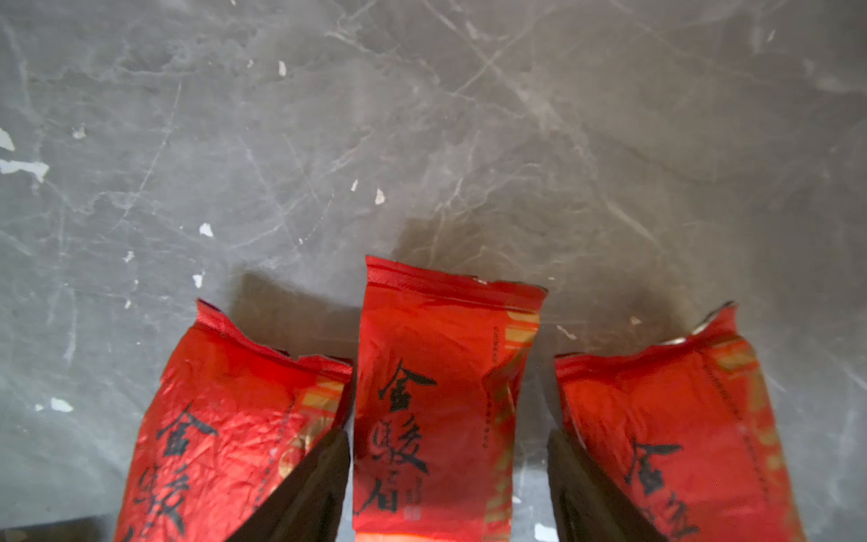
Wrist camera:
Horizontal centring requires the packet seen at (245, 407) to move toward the right.
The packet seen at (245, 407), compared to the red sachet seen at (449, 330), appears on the left side in the image.
